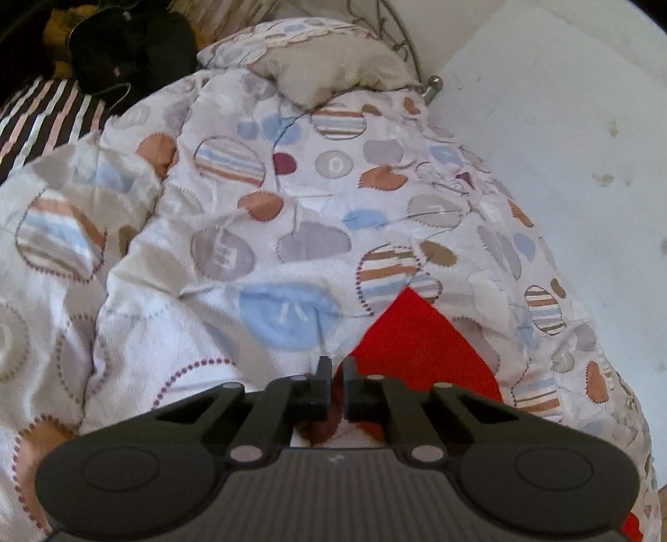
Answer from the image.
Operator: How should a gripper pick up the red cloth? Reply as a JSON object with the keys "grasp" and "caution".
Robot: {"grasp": "pinch a raised fold or edge of the cloth and lift it gently", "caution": "avoid catching the bedding underneath"}
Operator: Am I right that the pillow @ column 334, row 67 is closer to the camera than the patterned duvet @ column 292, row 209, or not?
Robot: No.
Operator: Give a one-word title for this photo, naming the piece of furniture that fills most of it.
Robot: Bed
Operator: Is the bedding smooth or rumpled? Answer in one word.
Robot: Rumpled
